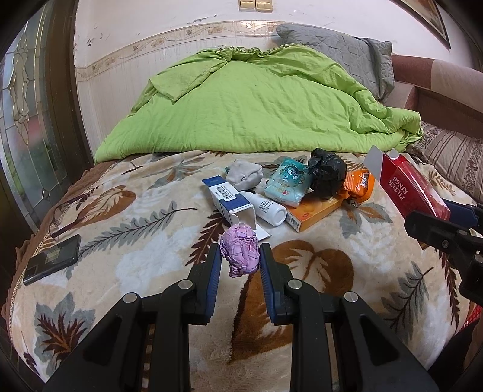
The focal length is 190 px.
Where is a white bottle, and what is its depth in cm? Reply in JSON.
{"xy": [267, 208], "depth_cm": 24.7}
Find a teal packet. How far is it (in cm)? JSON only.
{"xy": [288, 181], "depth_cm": 25.4}
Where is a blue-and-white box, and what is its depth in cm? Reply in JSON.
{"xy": [227, 201], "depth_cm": 24.9}
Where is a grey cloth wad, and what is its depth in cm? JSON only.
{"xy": [244, 175], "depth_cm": 29.3}
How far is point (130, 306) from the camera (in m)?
0.058
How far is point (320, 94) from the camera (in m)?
0.560
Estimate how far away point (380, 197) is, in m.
0.281
